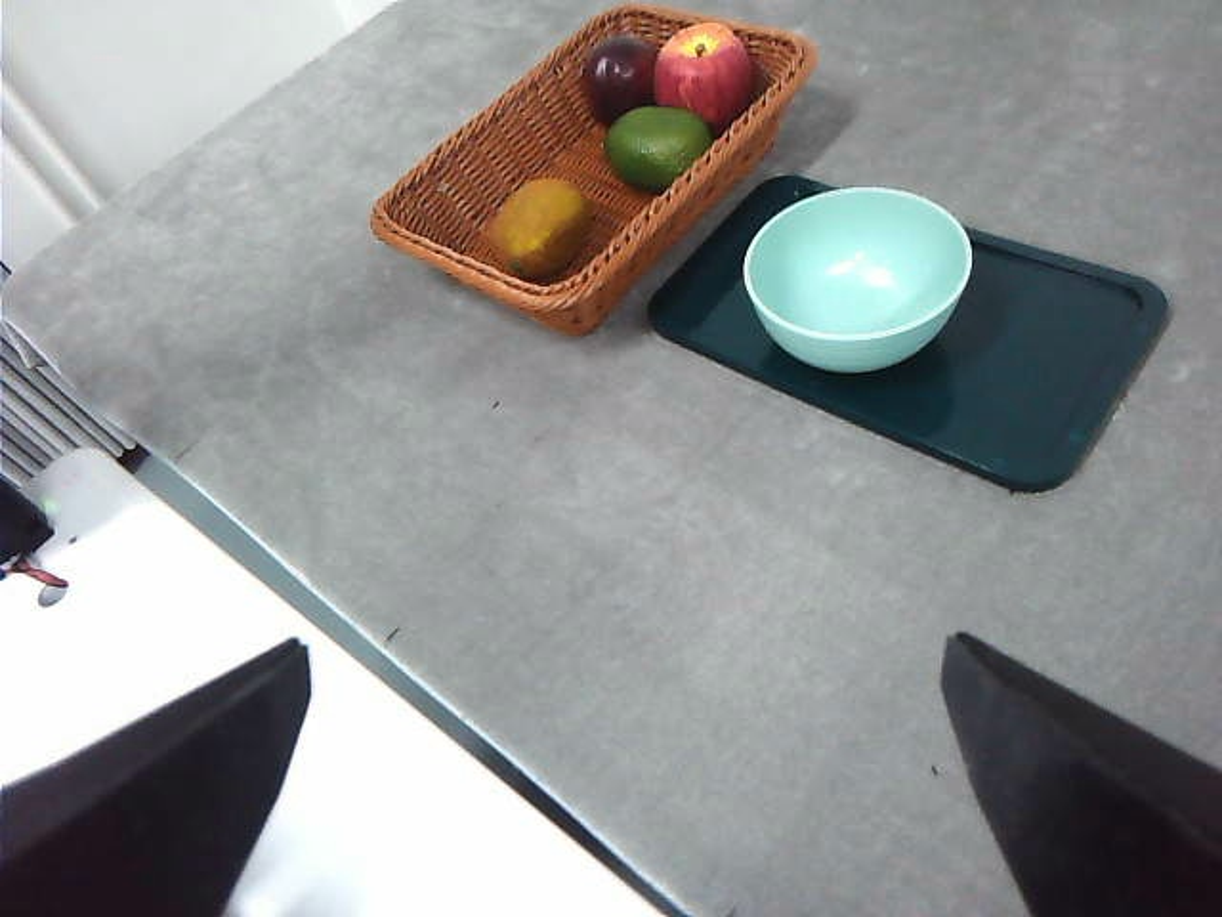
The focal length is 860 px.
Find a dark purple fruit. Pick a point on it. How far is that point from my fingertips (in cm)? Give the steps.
Where the fingertips would meet: at (633, 662), depth ≈ 12.3 cm
Dark purple fruit: at (621, 79), depth ≈ 61.1 cm
Ahead = object depth − fingertip depth = 61.1 − 12.3 = 48.8 cm
Right of the fingertips ≈ -0.4 cm
Down from the fingertips ≈ -29.6 cm
Total distance = √(ahead² + right² + down²) = √(48.8² + (-0.4)² + (-29.6)²) = 57.1 cm
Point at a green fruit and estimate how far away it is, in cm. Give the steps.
Location: (657, 142)
Edges: (619, 178), (686, 110)
Apparent size = √((686 − 619)² + (178 − 110)²) = 95 px
Actual size ≈ 6.2 cm
Distance from the camera = focal length × actual size / apparent size = 860 × 6.2 / 95 = 56.1 cm
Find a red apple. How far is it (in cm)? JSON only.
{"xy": [705, 73], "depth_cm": 57.9}
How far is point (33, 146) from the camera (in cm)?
129.3
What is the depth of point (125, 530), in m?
0.533
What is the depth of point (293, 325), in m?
0.622
